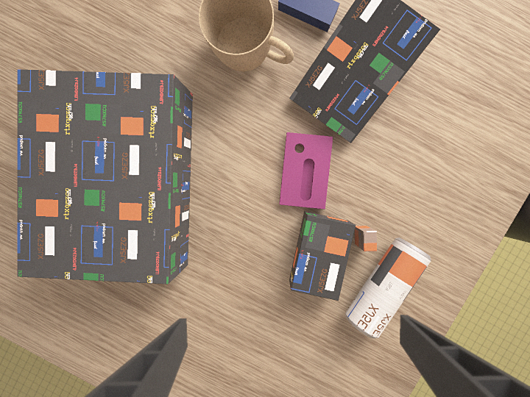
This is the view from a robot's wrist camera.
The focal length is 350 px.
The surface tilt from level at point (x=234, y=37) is 0 deg.
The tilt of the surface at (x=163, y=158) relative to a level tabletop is 0 deg.
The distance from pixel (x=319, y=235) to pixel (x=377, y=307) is 12.2cm.
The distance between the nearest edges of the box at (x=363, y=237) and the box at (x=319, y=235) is 1.1cm.
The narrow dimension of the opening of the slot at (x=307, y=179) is 1.6cm.
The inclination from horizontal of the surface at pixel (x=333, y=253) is 0 deg.
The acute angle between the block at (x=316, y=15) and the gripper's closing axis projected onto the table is 25 deg.
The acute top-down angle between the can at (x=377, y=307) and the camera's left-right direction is 58 deg.
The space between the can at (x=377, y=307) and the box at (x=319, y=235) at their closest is 2.7cm.
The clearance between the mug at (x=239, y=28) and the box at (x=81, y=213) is 5.5cm.
